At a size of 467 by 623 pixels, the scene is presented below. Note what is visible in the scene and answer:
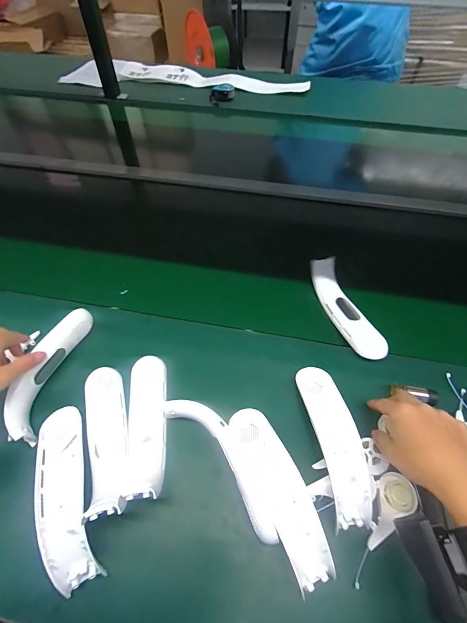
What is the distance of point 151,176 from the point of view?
78.5cm

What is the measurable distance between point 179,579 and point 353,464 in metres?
0.24

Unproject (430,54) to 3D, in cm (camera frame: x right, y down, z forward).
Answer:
(99.7, -130.2, 153.8)

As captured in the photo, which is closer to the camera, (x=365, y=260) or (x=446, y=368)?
(x=446, y=368)

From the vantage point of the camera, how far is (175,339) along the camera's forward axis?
49.9 centimetres

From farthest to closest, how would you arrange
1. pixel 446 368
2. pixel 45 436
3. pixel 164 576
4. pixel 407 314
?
pixel 407 314
pixel 446 368
pixel 45 436
pixel 164 576

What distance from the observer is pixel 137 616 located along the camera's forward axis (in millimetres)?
327

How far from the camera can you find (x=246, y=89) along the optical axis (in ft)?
3.79

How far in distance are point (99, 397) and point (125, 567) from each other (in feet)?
0.66

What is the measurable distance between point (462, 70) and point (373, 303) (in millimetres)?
1817

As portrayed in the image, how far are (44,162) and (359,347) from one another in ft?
2.95

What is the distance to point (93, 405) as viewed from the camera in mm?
422

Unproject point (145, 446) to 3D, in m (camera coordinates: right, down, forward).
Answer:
(-0.114, 0.176, 0.394)

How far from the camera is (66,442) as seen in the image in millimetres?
393

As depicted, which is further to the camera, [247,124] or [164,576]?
[247,124]

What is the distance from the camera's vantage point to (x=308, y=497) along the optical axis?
35.0 centimetres

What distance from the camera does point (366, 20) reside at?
1.21 meters

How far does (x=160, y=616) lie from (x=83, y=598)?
8.5 centimetres

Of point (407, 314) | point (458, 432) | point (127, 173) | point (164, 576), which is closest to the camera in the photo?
point (458, 432)

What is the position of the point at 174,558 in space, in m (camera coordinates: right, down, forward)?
(-0.069, 0.290, 0.357)

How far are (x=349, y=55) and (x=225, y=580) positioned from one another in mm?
1813

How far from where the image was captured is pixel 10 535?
0.36 metres
